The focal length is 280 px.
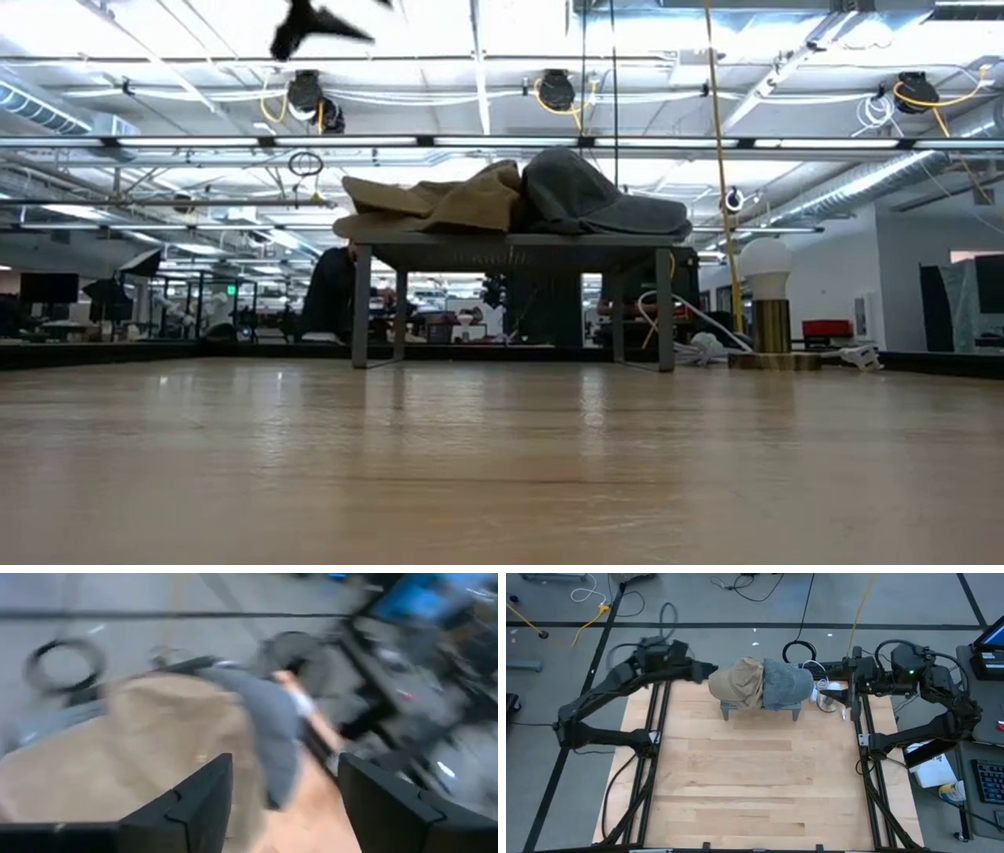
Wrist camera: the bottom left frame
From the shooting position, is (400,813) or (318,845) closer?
(400,813)

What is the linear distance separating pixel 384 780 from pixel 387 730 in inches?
41.11

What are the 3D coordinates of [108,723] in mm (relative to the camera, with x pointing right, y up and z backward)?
(-131, -10, -267)

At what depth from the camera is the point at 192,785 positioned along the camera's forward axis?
0.08m

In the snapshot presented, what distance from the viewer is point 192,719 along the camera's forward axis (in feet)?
0.96

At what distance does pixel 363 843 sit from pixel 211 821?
0.05 meters

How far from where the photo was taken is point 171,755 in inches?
10.36

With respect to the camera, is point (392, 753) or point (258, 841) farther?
point (392, 753)

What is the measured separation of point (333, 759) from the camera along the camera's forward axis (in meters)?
0.75

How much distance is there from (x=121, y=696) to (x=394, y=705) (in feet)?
3.14

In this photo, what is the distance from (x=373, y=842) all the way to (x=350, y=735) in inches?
43.01

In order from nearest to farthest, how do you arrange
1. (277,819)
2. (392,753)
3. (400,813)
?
(400,813) < (277,819) < (392,753)

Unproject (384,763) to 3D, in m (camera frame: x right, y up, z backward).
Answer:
(0.335, -0.125, -0.680)

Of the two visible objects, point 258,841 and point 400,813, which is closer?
point 400,813

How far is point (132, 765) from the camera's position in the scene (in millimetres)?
251

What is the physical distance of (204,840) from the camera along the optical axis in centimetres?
7.1

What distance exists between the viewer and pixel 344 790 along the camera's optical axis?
0.322 feet

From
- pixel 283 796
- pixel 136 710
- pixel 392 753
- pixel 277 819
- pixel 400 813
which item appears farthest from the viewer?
pixel 392 753

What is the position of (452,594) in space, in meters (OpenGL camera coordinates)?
(0.822, 0.478, -1.091)

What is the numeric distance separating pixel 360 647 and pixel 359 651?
0.077 ft

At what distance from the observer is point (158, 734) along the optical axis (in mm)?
270

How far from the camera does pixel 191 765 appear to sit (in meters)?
0.27
